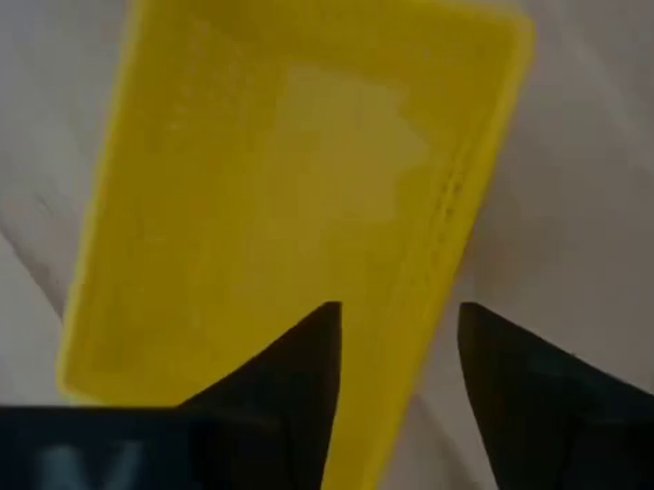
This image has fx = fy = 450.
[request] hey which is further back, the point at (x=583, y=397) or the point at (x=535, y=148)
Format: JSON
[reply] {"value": "point at (x=535, y=148)"}
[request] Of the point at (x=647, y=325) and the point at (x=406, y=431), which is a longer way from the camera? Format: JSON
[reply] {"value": "point at (x=406, y=431)"}
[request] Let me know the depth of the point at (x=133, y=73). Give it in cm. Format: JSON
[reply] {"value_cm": 14.8}
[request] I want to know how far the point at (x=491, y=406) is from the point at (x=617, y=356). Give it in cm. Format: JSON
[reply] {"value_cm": 13.3}
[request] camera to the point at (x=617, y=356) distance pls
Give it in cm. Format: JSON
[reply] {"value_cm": 17.7}
